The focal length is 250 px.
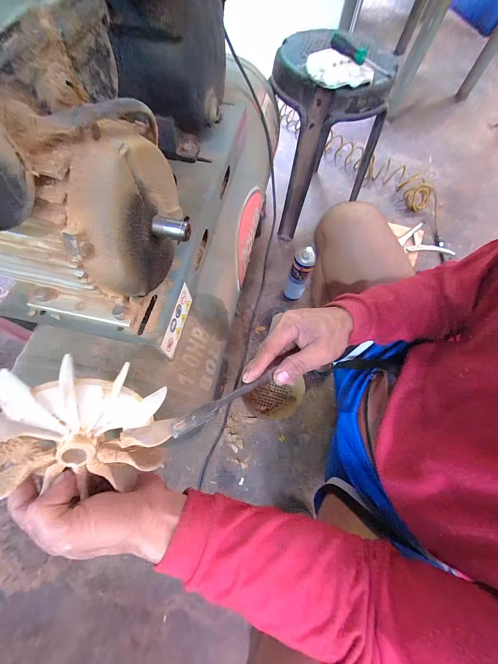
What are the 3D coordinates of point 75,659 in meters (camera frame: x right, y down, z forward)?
(-0.361, 0.682, 0.512)

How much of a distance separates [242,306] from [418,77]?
162.3 centimetres

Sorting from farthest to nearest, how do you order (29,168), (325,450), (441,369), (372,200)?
1. (372,200)
2. (325,450)
3. (441,369)
4. (29,168)

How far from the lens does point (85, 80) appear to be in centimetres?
18.6

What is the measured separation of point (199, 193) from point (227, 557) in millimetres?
467

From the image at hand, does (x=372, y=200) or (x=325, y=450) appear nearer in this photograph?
(x=325, y=450)

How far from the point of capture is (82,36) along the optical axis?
17.4cm

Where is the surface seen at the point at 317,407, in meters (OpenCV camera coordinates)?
(0.199, 0.221, 0.720)

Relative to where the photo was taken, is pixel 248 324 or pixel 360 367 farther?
pixel 248 324

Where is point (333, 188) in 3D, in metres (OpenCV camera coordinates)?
(0.378, -0.640, 1.095)

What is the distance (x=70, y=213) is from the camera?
6.99 inches

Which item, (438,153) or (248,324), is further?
(438,153)

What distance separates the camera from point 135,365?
32.5cm

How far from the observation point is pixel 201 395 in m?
0.398

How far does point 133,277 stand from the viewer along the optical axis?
22.7 centimetres

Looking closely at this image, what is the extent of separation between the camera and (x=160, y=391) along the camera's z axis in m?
0.219

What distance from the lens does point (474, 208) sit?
106.2cm

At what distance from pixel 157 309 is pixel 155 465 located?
174mm

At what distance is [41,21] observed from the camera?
0.152 meters

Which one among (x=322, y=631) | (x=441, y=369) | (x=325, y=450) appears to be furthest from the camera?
(x=325, y=450)

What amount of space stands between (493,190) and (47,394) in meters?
1.878

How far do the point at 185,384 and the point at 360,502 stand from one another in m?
0.306

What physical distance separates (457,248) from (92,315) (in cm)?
131.3
